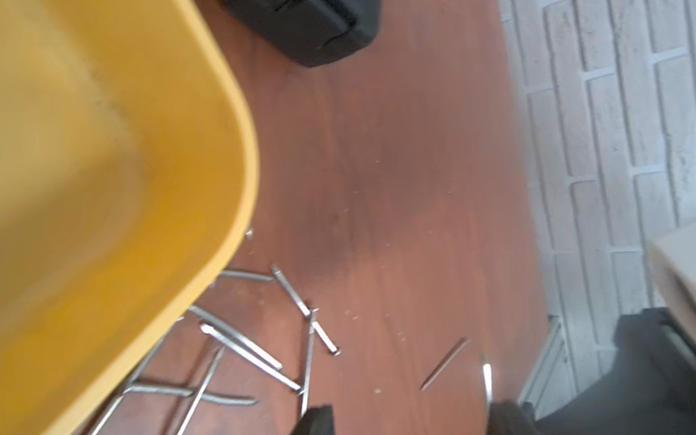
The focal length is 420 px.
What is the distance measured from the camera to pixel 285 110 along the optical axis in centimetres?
26.7

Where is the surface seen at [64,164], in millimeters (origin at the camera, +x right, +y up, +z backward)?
(-107, 20, -181)

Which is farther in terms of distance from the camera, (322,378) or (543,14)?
(543,14)

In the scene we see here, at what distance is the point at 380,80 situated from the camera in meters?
0.343

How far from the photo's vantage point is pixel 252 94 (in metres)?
0.250

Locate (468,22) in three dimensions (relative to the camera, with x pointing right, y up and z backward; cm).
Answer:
(15.1, 22.8, -49.3)

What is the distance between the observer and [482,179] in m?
0.483

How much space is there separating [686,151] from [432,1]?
0.409m

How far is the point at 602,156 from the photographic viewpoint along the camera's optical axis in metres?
0.577

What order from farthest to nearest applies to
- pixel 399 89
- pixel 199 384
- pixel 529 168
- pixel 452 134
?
1. pixel 529 168
2. pixel 452 134
3. pixel 399 89
4. pixel 199 384

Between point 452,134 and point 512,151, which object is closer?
point 452,134

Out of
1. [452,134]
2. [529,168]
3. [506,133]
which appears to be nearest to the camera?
[452,134]

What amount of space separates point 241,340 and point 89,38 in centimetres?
14.6

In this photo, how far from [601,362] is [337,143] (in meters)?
0.610

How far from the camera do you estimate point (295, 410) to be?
260 millimetres

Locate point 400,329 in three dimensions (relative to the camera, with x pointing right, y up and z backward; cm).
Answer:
(4.4, -8.3, -34.2)

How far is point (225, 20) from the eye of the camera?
0.240 metres

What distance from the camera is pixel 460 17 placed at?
474 millimetres

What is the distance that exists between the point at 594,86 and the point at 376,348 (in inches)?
19.68

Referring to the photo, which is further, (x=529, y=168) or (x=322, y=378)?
(x=529, y=168)

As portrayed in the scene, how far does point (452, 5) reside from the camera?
1.514 ft

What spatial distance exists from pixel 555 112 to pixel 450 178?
0.304 metres

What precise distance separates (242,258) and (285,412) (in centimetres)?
8.6
